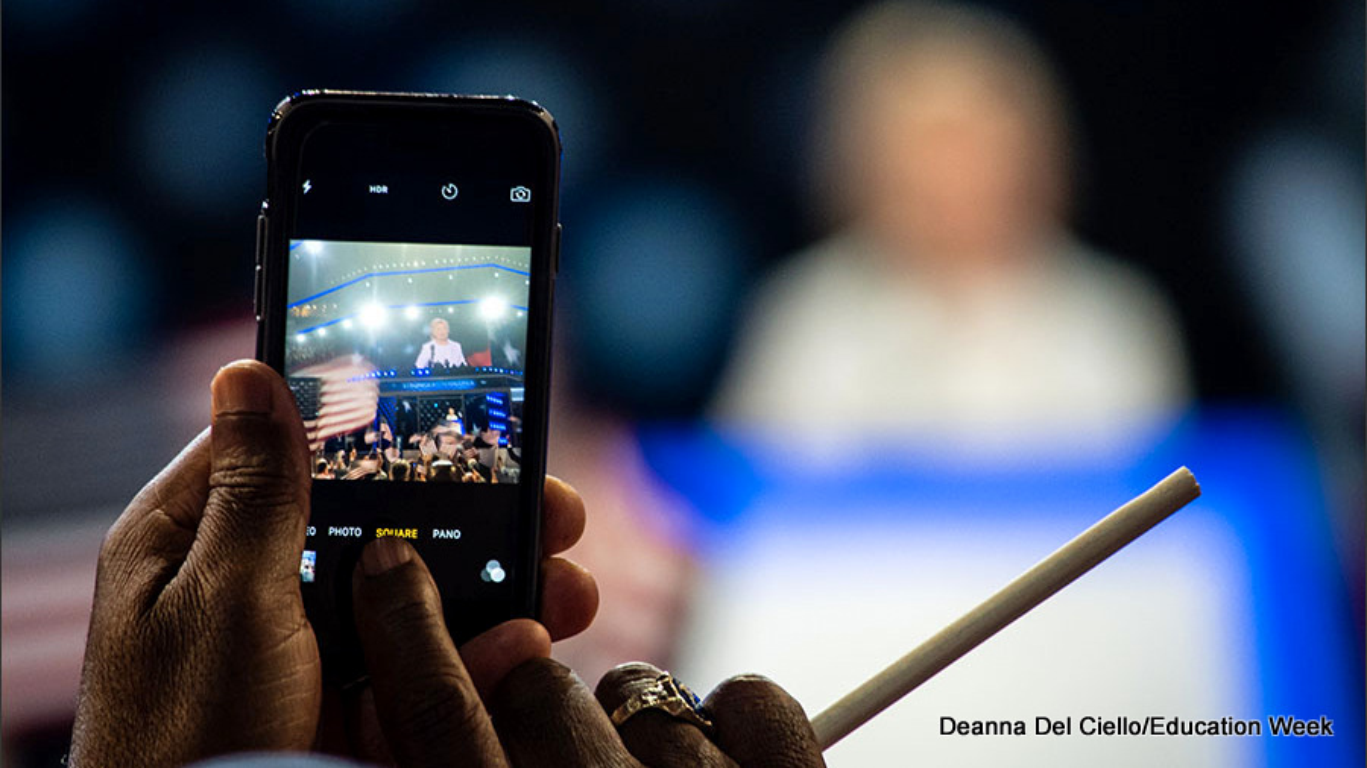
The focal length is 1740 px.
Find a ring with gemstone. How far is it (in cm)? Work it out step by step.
Location: (662, 701)
Opposite edges: (628, 697), (702, 708)
Apparent span = sqrt((702 - 628)**2 + (708 - 697)**2) = 75 px
True span ~ 1.6 cm
Depth = focal length * true span / apparent span = 1740 * 1.6 / 75 = 37.1 cm
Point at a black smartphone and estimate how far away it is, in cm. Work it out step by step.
Location: (415, 337)
Opposite edges: (401, 96), (456, 638)
Apparent span = sqrt((456 - 401)**2 + (638 - 96)**2) = 545 px
True span ~ 14.1 cm
Depth = focal length * true span / apparent span = 1740 * 14.1 / 545 = 45.0 cm
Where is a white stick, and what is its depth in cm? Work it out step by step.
Location: (1006, 604)
Opposite edges: (817, 735), (1194, 480)
Apparent span = sqrt((1194 - 817)**2 + (735 - 480)**2) = 455 px
True span ~ 9.5 cm
Depth = focal length * true span / apparent span = 1740 * 9.5 / 455 = 36.3 cm
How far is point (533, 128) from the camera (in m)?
0.455
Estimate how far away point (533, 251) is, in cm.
45.7
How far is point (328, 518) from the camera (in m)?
0.437
